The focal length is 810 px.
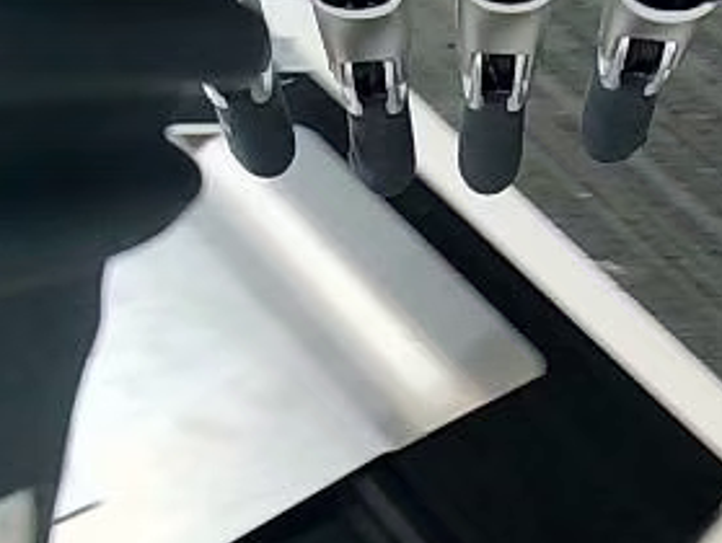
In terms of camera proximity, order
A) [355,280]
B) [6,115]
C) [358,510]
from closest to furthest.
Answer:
[6,115] → [358,510] → [355,280]

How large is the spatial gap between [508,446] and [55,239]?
1.367ft

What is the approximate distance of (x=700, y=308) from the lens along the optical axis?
2.283ft

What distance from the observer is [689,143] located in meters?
0.68

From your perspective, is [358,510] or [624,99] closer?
[624,99]

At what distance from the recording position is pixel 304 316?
1.475 ft

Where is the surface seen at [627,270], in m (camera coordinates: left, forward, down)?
(-0.246, 0.737, 0.000)

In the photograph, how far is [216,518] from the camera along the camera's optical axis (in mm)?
351

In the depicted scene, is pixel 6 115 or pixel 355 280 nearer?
pixel 6 115

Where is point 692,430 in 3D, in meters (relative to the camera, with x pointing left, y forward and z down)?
(-0.223, 0.531, 0.108)

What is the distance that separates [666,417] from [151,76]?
0.53m

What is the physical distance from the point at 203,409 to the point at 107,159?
13.37 inches

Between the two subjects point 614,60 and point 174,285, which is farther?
point 174,285

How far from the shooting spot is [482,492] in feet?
1.37

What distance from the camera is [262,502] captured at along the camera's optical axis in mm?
365

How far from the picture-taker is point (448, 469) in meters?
0.42

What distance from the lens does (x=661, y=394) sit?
54.6cm

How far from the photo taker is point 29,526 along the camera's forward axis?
0.06 m

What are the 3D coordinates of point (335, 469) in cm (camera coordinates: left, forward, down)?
(1.2, 39.1, 9.6)

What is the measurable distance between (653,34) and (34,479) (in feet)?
0.39

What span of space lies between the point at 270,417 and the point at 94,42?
0.35m

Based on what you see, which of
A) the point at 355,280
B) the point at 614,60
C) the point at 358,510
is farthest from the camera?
the point at 355,280

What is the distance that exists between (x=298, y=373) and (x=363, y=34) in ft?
0.95
